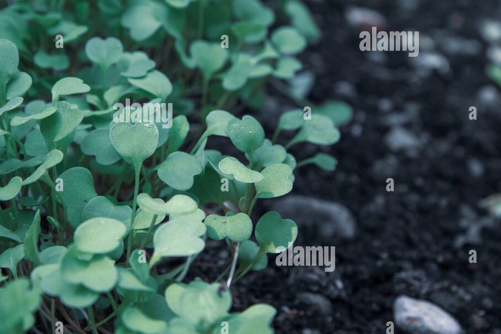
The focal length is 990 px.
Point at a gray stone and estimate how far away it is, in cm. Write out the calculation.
Position in the image: (318, 215)
Endpoints: (274, 200), (356, 229)
Apparent span = √((356 − 274)² + (229 − 200)²) = 87 px
Physical span ≈ 3.8 cm
Depth = focal length × physical span ÷ apparent span = 990 × 3.8 ÷ 87 = 43.2 cm
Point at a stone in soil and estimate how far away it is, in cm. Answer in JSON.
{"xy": [426, 322], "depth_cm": 39.3}
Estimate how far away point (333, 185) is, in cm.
47.0
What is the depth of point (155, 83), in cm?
36.6
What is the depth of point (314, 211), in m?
0.442
